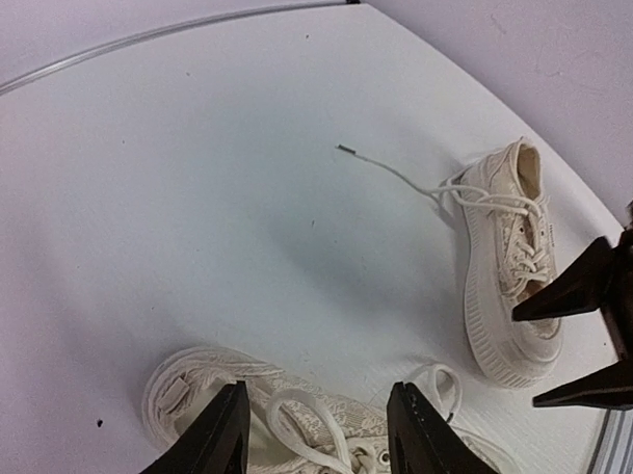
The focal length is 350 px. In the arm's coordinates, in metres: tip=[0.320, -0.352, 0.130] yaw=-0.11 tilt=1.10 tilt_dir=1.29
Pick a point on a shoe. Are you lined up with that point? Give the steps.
Shoe: pixel (301, 426)
Spot straight below the gripper: (259, 418)
Gap right in the picture ≈ 0.011 m
Gap up in the picture ≈ -0.006 m
Picture right, in the arm's axes = (cos(yaw), sin(yaw)) = (cos(-0.11), sin(-0.11)) = (0.994, -0.110)
Picture up, in the arm's axes = (-sin(yaw), cos(yaw)) = (0.110, 0.994)
Move = gap right × picture right + gap up × picture up = 0.011 × (0.994, -0.110) + (-0.006) × (0.110, 0.994) = (0.010, -0.007) m
Target = tip + move = (0.320, -0.352) + (0.010, -0.007) = (0.330, -0.359) m
Length of the move = √(0.010² + (-0.007)²) = 0.012 m
Lined up (within 0.02 m)? 0.012 < 0.02, so yes
